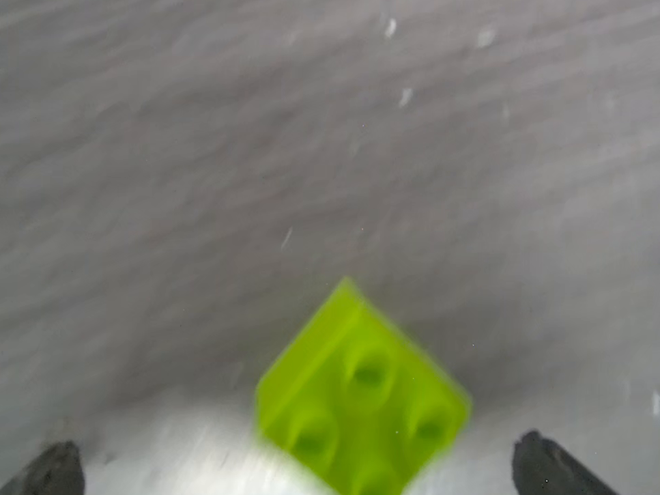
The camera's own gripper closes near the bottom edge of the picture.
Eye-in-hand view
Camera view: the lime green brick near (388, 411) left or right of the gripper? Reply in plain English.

In this image, the lime green brick near (388, 411) sits on the gripper's right.

